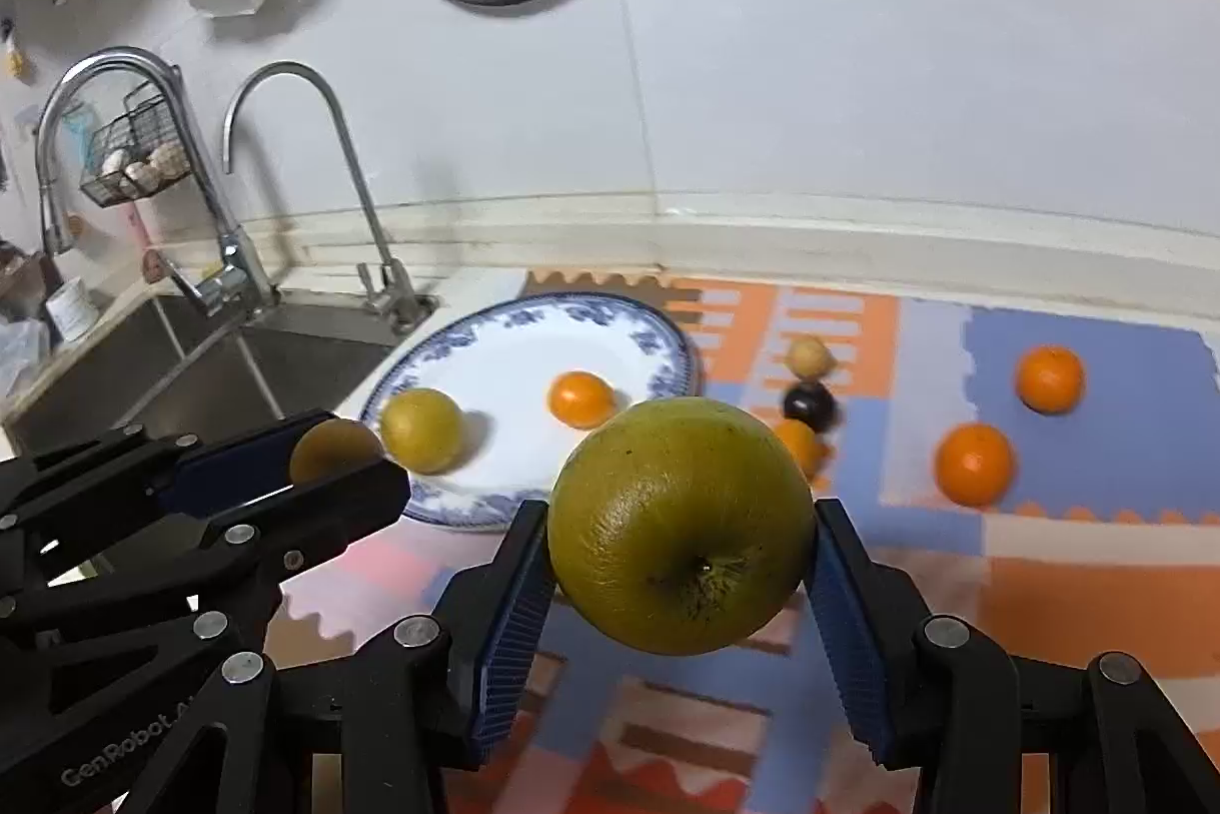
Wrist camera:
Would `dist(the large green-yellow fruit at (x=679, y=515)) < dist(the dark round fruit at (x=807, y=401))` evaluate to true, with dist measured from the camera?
Yes.
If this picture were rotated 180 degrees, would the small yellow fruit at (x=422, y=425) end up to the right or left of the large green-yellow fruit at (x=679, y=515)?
Right.
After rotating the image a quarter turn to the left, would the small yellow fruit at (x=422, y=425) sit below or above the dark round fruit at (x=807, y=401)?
Below.
